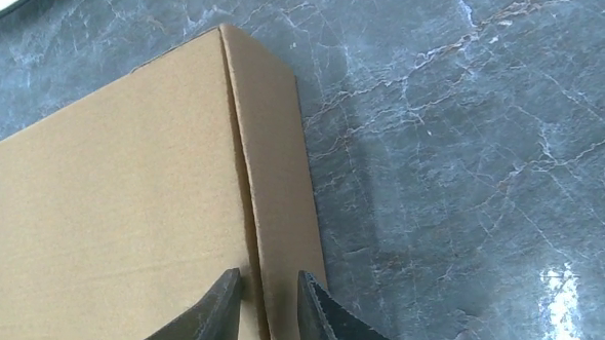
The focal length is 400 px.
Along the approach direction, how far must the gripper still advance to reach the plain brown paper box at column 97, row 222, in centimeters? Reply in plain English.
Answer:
The approach-axis offset between the TCP and the plain brown paper box is 4.2 cm.
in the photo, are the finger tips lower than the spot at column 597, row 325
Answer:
No.
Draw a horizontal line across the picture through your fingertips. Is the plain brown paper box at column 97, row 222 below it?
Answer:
No.
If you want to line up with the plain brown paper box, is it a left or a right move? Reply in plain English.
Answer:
With respect to the fingers, the plain brown paper box is located on the left.
